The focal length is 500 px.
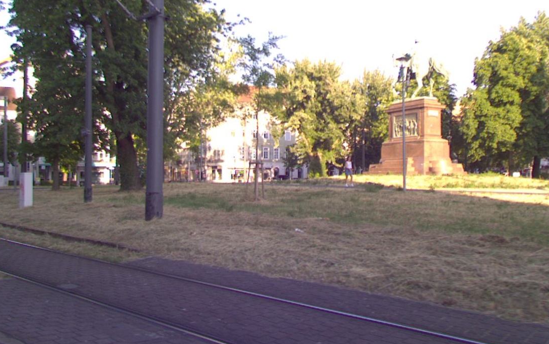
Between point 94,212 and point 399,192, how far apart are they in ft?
41.8

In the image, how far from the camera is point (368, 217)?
12472 millimetres

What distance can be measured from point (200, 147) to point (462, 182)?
2307cm

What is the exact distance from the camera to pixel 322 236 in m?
9.53

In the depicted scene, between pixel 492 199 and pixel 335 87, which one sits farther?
pixel 335 87

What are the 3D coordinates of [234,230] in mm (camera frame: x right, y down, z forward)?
(-796, 1145, 10212)

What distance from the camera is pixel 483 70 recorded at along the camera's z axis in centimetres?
5014

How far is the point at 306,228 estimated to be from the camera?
33.8ft

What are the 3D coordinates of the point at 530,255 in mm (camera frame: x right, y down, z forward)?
(3576, 1134, 6904)

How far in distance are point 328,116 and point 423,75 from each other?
33.3 metres

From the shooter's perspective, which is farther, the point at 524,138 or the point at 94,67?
the point at 524,138

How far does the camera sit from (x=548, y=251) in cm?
718

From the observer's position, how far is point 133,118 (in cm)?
2554

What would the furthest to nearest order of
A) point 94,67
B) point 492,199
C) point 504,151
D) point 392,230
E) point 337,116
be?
point 337,116 → point 504,151 → point 94,67 → point 492,199 → point 392,230

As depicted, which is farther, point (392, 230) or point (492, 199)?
point (492, 199)

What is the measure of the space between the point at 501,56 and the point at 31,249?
5126cm

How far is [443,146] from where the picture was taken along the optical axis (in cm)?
3778

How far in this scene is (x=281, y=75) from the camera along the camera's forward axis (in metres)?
17.0

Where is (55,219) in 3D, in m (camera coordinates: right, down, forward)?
(-6.21, 1.30, 14.61)

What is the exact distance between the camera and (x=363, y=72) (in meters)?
74.8

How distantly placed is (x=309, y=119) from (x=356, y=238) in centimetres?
6015

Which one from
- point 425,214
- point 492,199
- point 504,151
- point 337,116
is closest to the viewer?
point 425,214

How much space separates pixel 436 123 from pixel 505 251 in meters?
32.6
